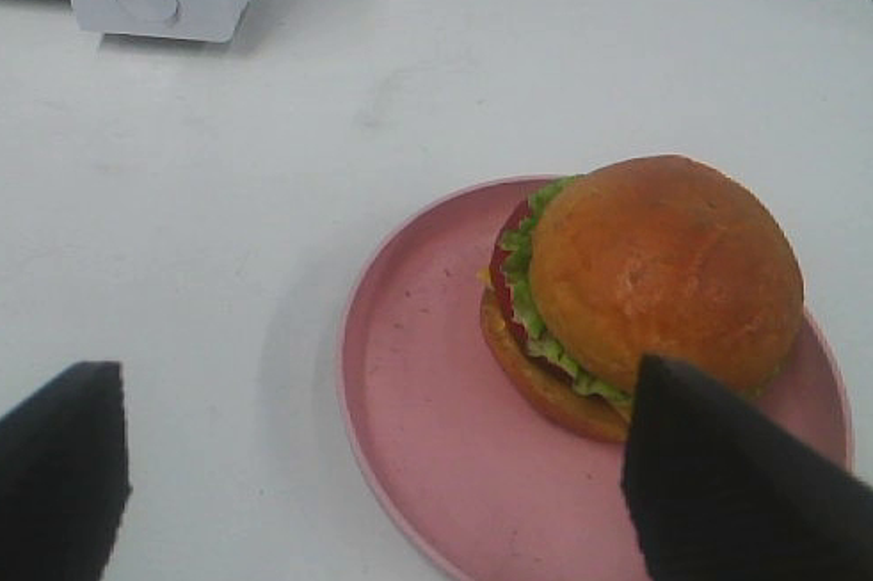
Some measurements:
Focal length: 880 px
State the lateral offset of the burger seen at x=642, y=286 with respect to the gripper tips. About 9.9 cm to the right.
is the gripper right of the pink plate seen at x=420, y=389 No
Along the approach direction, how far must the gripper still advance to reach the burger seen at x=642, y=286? About 18.0 cm, forward only.
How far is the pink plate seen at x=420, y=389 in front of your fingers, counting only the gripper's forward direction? Estimated 22.6 cm.
